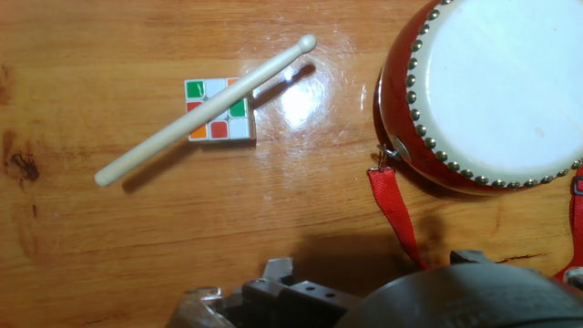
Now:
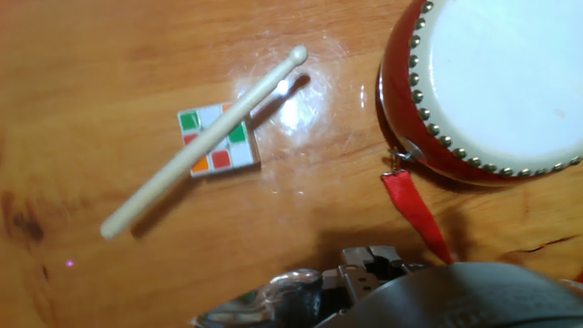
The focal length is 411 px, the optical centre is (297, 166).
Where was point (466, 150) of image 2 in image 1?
[448, 154]
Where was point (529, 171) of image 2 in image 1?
[503, 183]
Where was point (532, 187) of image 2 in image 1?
[507, 202]
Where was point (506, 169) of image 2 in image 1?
[482, 178]
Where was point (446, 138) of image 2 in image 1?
[432, 140]
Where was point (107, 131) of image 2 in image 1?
[115, 87]
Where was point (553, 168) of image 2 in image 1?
[525, 183]
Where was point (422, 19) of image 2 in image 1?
[426, 25]
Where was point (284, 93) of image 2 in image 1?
[289, 79]
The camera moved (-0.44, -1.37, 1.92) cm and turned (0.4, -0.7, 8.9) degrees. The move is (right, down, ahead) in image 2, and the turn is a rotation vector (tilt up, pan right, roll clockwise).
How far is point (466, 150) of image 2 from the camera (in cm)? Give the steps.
In image 1: (448, 154)
Lens distortion: small
Corrected for the turn = (448, 154) rotated by (-0.4, 0.7, -8.9) degrees = (450, 133)
Parallax in y = 133 − 150 = -17 px
Pixels from centre = 133 − 166 = -33 px
Depth = (focal length × move down − pixels from centre × move ahead) / parallax = (411 × (-1.37) − (-33) × 1.92) / (-17) = (-563.07 − (-63.36)) / (-17) = -499.71 / (-17) = 29.4 cm
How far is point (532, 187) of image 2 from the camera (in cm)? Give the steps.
In image 1: (507, 202)
Lens distortion: small
Corrected for the turn = (507, 202) rotated by (-0.4, 0.7, -8.9) degrees = (517, 172)
Parallax in x = 517 − 532 = -15 px
Pixels from centre = 517 − 297 = 220 px
Depth = (focal length × move right − pixels from centre × move ahead) / parallax = (411 × (-0.44) − 220 × 1.92) / (-15) = (-180.84 − 422.4) / (-15) = -603.24 / (-15) = 40.2 cm
